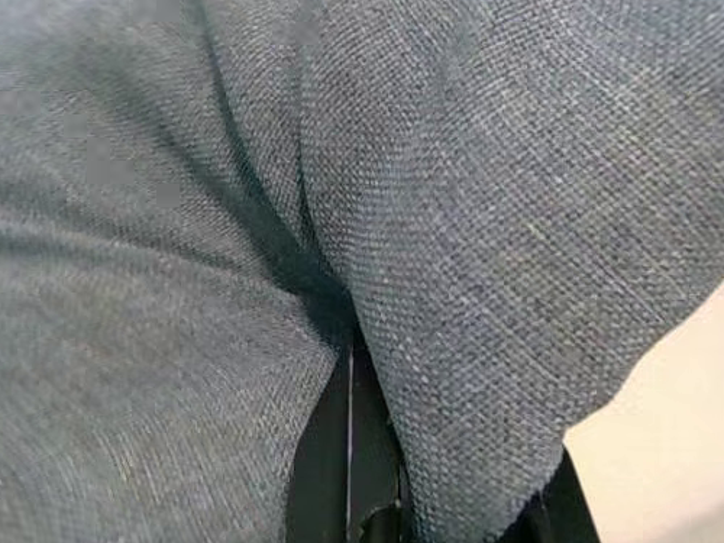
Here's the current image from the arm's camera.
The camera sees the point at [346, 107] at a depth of 86 mm.
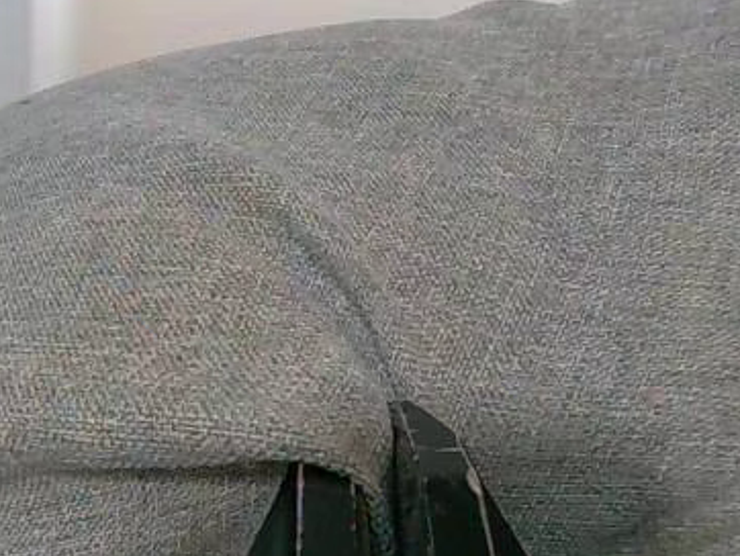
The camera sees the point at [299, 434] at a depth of 88 mm.
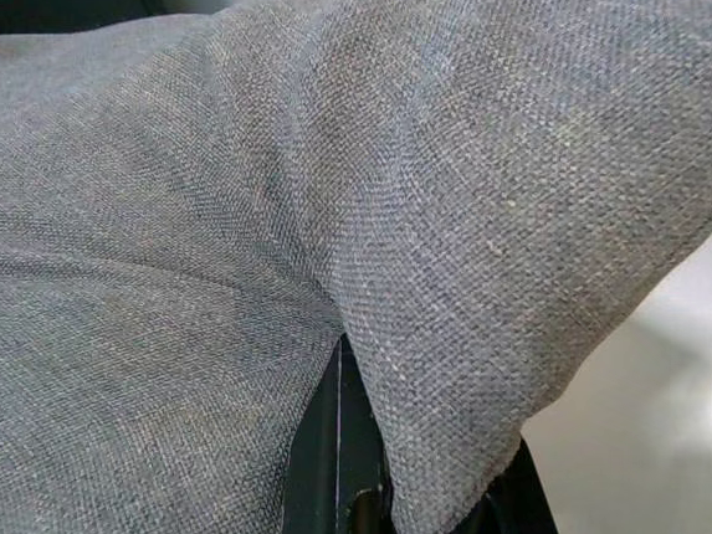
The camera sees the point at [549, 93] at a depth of 65 mm.
